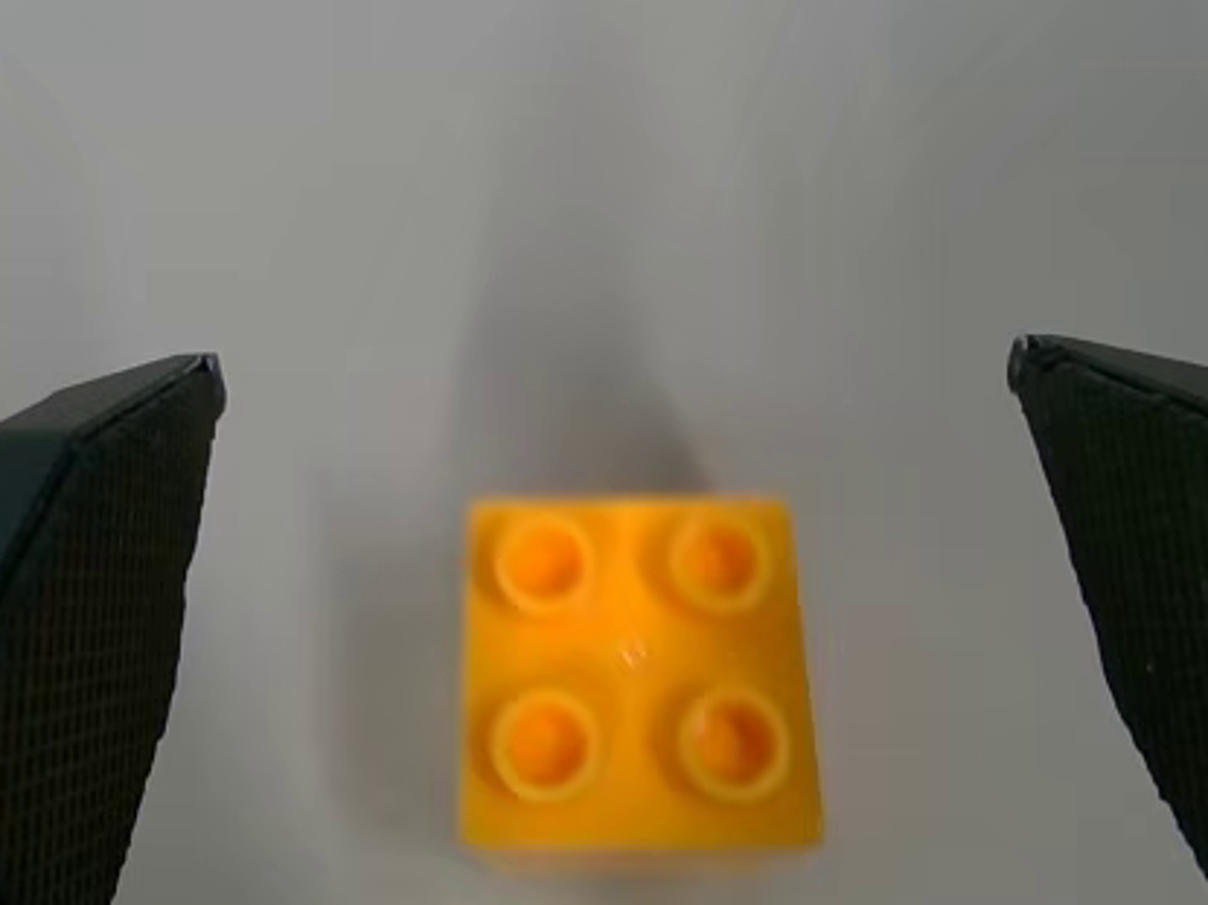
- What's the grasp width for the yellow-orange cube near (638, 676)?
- 3.4 centimetres
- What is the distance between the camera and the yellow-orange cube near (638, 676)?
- 11.5 centimetres
